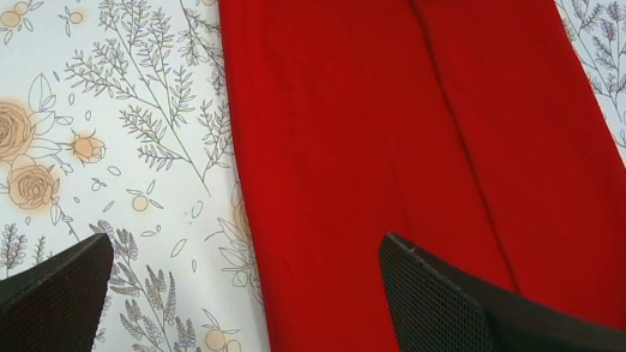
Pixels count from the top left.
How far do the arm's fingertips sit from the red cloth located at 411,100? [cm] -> 19.4 centimeters.
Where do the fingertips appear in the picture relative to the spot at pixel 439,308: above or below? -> Above.
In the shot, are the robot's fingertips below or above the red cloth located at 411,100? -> Below.
